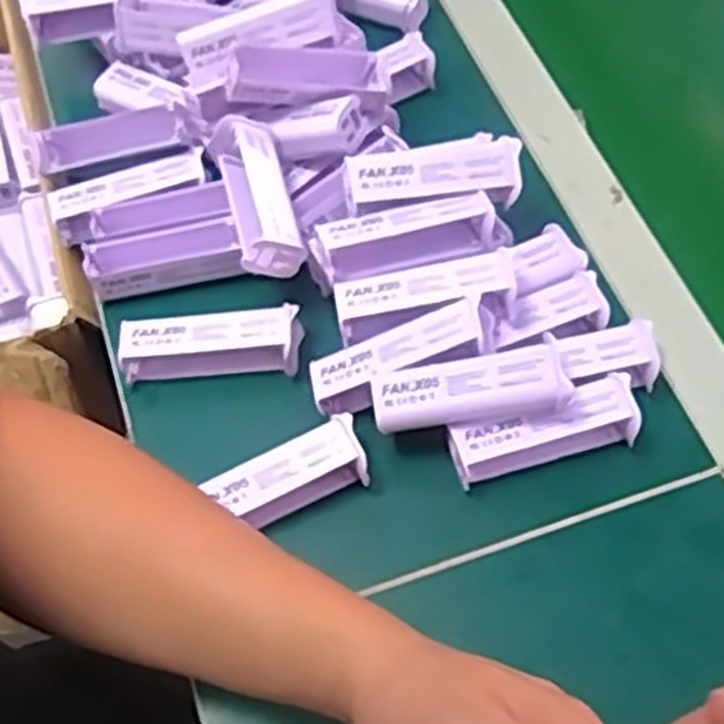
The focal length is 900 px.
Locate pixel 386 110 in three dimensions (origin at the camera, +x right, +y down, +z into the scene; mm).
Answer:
(17, -161, 607)

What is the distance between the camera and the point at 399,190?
52.2 centimetres

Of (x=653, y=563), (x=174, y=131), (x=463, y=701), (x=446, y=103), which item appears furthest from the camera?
(x=446, y=103)

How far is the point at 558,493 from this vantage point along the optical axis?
48.0cm

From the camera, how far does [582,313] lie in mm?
516

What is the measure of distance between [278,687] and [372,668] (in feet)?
0.163

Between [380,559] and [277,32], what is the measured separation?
1.093 ft

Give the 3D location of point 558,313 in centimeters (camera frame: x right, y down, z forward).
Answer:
(11.2, -2.7, 51.7)

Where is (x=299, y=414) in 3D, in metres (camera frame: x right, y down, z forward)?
(-0.035, 0.031, 0.521)

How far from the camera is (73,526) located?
1.299 feet

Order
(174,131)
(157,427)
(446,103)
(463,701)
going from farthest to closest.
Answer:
(446,103), (174,131), (157,427), (463,701)

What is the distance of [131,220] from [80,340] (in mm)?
80

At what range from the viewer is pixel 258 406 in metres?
0.525

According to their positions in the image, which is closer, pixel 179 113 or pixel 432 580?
pixel 432 580

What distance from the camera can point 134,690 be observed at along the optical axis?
42.0 centimetres

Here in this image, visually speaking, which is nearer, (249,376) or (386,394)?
(386,394)

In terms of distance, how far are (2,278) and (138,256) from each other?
0.207 meters

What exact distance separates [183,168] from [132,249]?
7.0cm

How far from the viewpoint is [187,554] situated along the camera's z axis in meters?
0.385

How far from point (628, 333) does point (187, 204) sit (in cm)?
27.7

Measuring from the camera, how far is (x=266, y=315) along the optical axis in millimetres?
523

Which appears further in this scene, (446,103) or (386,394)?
(446,103)

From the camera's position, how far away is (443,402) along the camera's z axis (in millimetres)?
469
